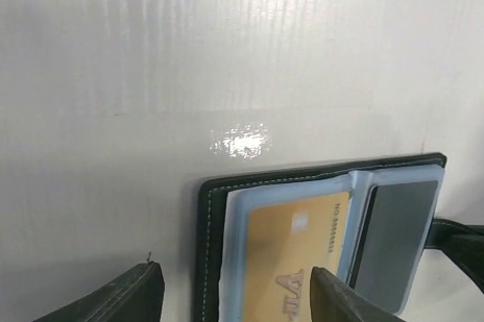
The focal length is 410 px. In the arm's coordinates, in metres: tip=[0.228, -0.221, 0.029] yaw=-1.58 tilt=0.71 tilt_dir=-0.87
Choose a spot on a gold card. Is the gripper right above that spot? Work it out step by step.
Gold card: at (295, 238)
Going straight down, the gripper lands at: (213, 252)
Gap right in the picture ~ 0.038 m
Gap up in the picture ~ -0.003 m
Picture right, in the arm's axes = (cos(yaw), sin(yaw)) = (cos(-1.58), sin(-1.58)) = (-0.009, -1.000)
Picture up, in the arm's axes = (-sin(yaw), cos(yaw)) = (1.000, -0.009)
Move = gap right * picture right + gap up * picture up = 0.038 * (-0.009, -1.000) + (-0.003) * (1.000, -0.009) = (-0.003, -0.038) m
New position = tip + move = (0.228, -0.221) + (-0.003, -0.038) = (0.225, -0.259) m
Length of the move = sqrt((-0.003)**2 + (-0.038)**2) = 0.038 m
Lined up (within 0.02 m)? 0.038 >= 0.02, so no
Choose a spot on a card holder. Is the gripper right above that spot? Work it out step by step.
Card holder: at (214, 192)
Going straight down, the gripper lands at: (213, 252)
Gap right in the picture ~ 0.002 m
Gap up in the picture ~ 0.025 m
Picture right, in the arm's axes = (cos(yaw), sin(yaw)) = (cos(-1.58), sin(-1.58)) = (-0.009, -1.000)
Picture up, in the arm's axes = (-sin(yaw), cos(yaw)) = (1.000, -0.009)
Move = gap right * picture right + gap up * picture up = 0.002 * (-0.009, -1.000) + 0.025 * (1.000, -0.009) = (0.025, -0.002) m
New position = tip + move = (0.228, -0.221) + (0.025, -0.002) = (0.253, -0.223) m
Length of the move = sqrt(0.025**2 + (-0.002)**2) = 0.025 m
Lined up (within 0.02 m)? 0.025 >= 0.02, so no
